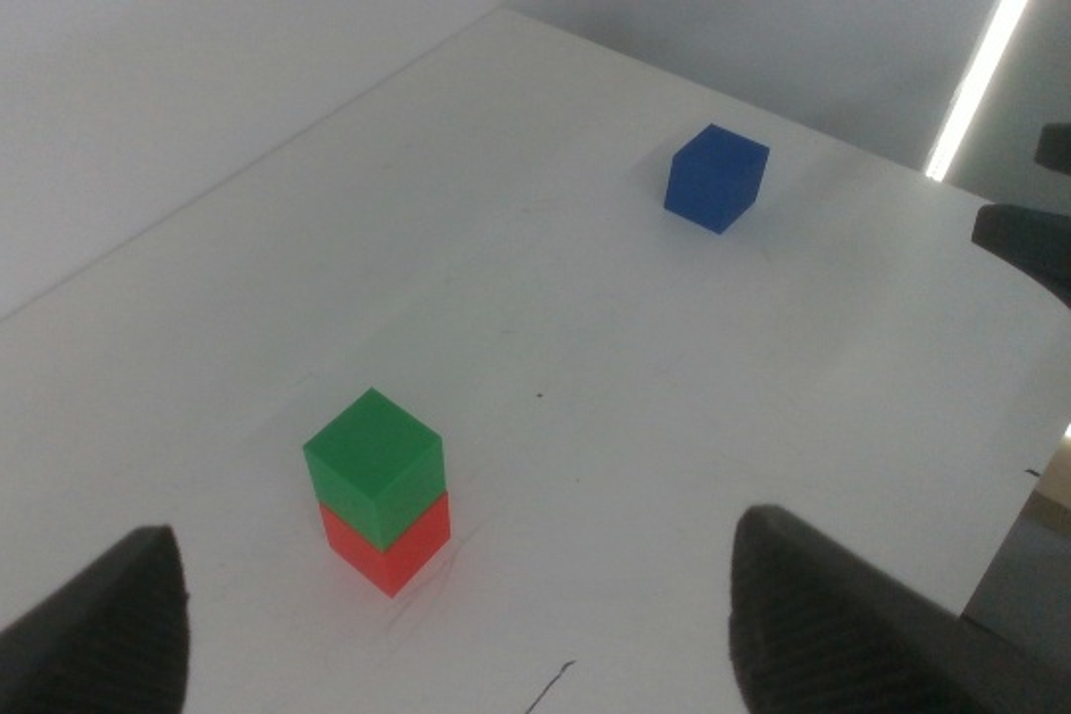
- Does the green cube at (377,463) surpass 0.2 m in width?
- no
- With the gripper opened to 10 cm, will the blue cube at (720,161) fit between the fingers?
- yes
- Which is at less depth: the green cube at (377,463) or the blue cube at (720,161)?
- the green cube
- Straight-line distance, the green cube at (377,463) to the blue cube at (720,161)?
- about 14.8 in
